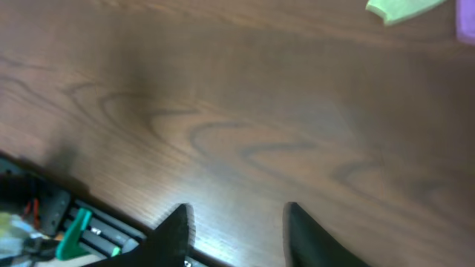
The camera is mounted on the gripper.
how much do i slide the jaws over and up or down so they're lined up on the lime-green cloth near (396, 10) Slide 24.3 centimetres right and 8.9 centimetres up.
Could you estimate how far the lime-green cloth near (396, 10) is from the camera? The camera is 36.3 centimetres from the lime-green cloth near (396, 10).
